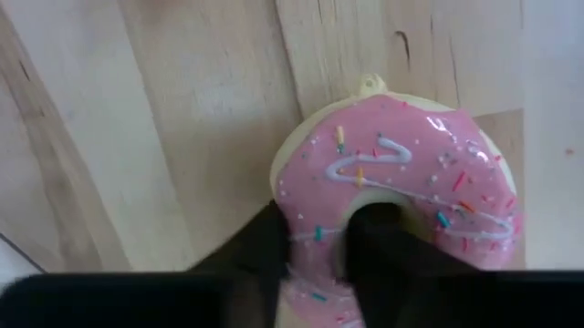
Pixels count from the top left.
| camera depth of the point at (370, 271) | 7.4 cm |
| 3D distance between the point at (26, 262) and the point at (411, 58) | 19.2 cm |
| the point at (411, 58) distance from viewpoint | 10.5 cm |
